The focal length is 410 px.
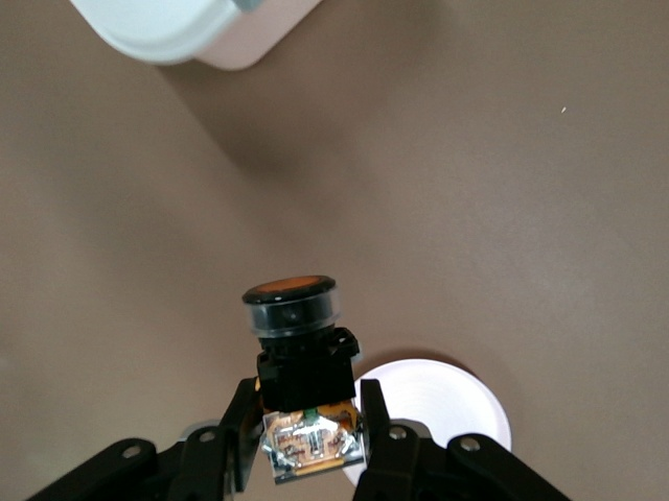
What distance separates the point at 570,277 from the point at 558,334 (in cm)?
5.9

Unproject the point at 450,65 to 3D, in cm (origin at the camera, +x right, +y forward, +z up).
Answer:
(10.5, 37.5, 17.5)

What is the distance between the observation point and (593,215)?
0.377 metres

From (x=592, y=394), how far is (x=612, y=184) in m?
0.210

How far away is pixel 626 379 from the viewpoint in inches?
15.66

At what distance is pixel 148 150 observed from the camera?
1.435 ft

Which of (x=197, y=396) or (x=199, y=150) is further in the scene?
(x=197, y=396)

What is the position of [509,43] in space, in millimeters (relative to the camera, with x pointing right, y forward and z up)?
(157, 364, 190)

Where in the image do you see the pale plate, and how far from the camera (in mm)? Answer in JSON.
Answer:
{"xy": [443, 407], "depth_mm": 425}

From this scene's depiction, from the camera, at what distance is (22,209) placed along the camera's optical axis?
47.5cm

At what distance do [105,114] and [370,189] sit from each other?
0.302 m

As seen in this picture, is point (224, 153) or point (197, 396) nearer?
point (224, 153)

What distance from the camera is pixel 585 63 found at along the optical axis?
35.7 cm

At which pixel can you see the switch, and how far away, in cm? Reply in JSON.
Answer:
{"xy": [298, 339], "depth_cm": 13.3}

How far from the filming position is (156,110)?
1.406 ft

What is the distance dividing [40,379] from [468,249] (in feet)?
1.805

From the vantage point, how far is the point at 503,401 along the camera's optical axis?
1.384 feet

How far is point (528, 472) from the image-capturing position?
0.097 meters
